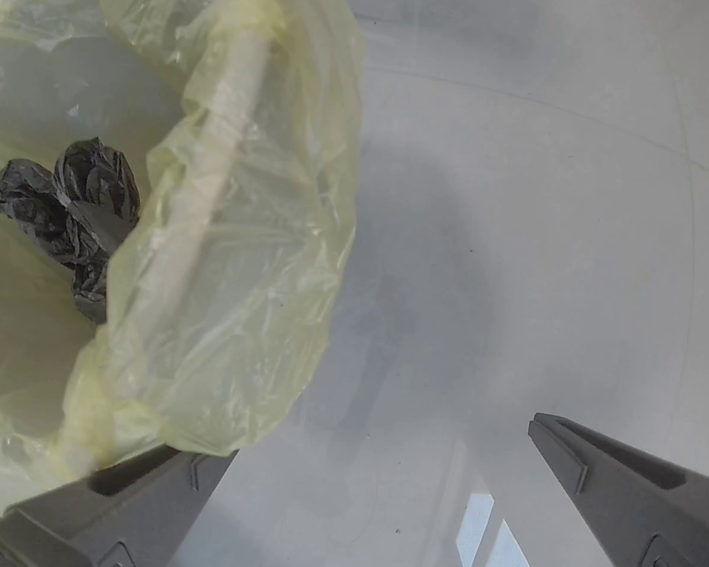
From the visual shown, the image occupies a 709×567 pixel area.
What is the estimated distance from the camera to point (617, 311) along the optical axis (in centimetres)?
23.3

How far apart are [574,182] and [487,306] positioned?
0.463 ft

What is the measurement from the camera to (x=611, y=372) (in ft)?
0.78

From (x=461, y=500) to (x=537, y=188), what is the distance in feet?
1.06

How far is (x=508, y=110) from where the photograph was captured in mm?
232

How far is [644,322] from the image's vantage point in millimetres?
228

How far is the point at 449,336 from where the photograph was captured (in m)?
0.26

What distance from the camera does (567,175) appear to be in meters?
0.23

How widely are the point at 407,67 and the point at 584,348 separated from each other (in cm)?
31.3

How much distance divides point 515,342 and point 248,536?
39.4 centimetres

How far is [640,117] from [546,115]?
11.7 cm

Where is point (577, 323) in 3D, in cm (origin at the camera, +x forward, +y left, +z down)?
(24.1, -20.6, 4.0)

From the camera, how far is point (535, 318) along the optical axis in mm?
248

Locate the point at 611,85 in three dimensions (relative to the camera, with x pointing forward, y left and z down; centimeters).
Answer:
(21.0, -25.7, -20.0)

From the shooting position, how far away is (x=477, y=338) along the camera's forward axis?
0.851 ft

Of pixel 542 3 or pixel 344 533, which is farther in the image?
pixel 344 533

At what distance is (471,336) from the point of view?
260 mm

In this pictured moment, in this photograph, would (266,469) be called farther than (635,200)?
Yes

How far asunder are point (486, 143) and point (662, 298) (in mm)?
243

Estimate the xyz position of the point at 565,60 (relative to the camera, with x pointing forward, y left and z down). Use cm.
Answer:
(21.6, -20.6, -22.0)
